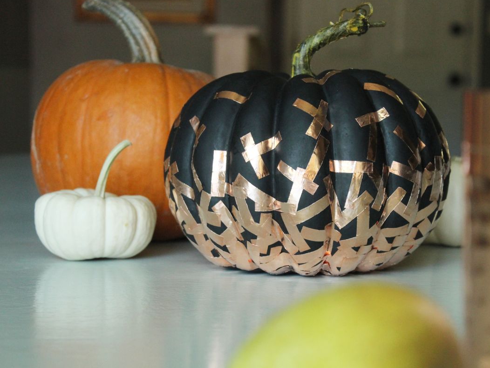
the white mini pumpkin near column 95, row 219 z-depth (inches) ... 27.5
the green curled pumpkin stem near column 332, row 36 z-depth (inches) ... 26.9
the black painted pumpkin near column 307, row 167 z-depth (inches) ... 24.3
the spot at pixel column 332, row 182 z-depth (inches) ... 24.7
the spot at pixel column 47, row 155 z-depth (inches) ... 33.0
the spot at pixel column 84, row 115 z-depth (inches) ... 31.9
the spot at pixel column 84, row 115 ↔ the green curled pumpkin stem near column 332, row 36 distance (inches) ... 9.3
